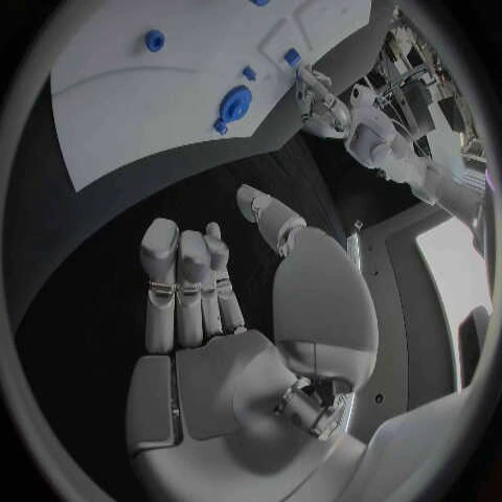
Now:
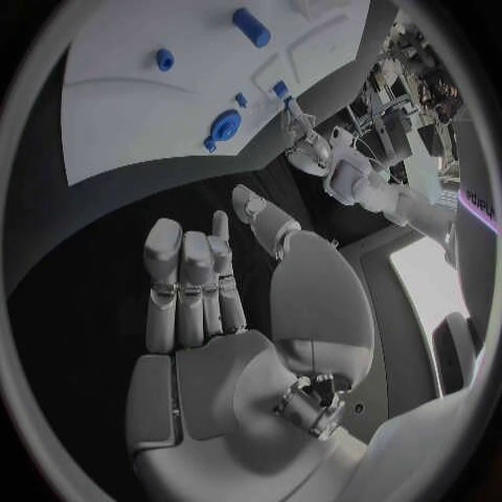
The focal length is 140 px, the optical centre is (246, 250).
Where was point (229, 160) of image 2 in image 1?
[244, 142]
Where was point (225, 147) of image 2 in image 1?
[238, 128]
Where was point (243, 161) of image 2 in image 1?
[259, 142]
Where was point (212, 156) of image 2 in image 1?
[225, 139]
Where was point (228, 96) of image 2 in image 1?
[235, 71]
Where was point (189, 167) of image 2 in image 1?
[202, 154]
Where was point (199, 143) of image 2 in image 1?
[208, 127]
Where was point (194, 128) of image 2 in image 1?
[200, 110]
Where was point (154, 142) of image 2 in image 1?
[158, 132]
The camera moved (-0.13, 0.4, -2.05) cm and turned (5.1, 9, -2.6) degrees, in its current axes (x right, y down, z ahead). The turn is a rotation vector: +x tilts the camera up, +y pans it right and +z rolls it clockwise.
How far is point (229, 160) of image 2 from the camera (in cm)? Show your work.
In image 1: (244, 142)
Lens distortion: too large to triangulate
Estimated depth ~ 40.9 cm
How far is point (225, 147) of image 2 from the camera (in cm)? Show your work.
In image 1: (238, 128)
Lens distortion: too large to triangulate
Estimated depth ~ 31.1 cm
